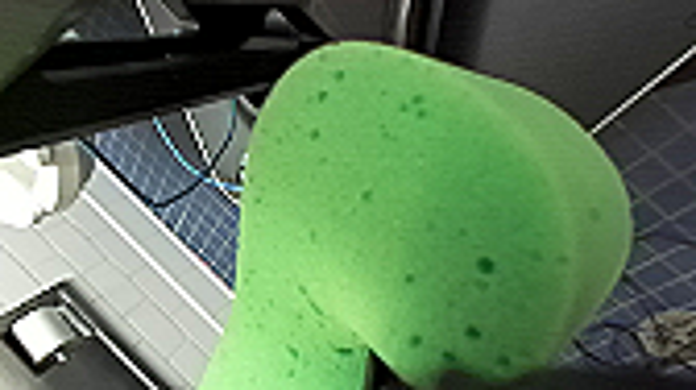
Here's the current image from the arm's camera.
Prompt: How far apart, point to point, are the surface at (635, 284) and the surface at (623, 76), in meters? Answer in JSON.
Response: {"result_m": 0.497}

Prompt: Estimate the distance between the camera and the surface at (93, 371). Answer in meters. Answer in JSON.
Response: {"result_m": 0.834}

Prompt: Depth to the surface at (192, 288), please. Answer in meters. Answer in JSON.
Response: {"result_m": 1.072}

